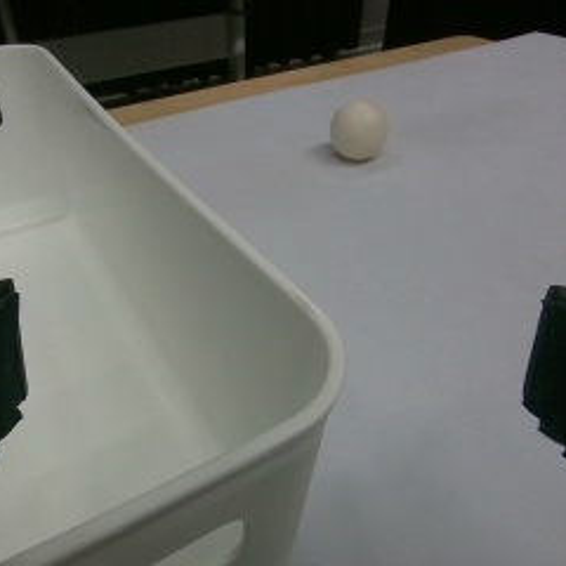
**Is the breadth of the cream-white ball at (x=359, y=123) smaller than 2 cm?**
no

**Need depth of the cream-white ball at (x=359, y=123) from the camera. Answer in centimetres. Number only.**
34.4

